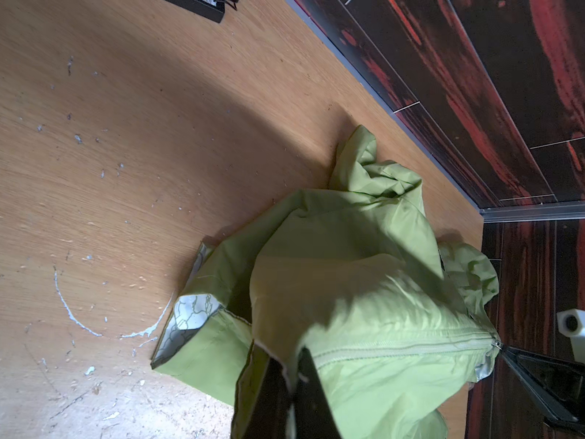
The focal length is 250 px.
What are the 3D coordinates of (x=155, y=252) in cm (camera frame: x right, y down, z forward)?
(-14.1, 3.2, 25.0)

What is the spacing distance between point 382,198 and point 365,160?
0.195 feet

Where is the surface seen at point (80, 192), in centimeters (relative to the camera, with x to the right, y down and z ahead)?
(-19.1, -2.3, 21.9)

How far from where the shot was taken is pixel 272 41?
353mm

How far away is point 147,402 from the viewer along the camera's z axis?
23.7 cm

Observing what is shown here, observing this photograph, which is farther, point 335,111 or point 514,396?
point 514,396

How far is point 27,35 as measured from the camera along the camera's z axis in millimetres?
207

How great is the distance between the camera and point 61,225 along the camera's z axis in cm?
21.0

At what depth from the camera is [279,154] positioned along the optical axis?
34.6cm

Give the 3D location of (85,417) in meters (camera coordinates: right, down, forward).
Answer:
(-0.182, 0.162, 0.210)

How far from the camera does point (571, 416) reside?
10.78 inches

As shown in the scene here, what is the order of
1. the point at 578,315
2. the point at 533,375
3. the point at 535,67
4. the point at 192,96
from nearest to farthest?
the point at 192,96 < the point at 533,375 < the point at 578,315 < the point at 535,67

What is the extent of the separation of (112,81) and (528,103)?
0.616 metres

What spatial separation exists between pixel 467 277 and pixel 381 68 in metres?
0.450

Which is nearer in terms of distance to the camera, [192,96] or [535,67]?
[192,96]

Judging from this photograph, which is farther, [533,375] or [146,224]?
[533,375]

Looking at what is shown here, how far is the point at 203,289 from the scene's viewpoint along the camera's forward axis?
25.2 centimetres

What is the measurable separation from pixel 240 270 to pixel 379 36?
0.411 m

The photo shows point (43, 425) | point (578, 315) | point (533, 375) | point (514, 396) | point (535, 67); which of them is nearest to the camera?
point (43, 425)

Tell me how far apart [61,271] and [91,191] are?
7.0 cm

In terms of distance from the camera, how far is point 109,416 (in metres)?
0.220

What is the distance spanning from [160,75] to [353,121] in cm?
30.9

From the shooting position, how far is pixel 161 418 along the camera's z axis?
0.796ft
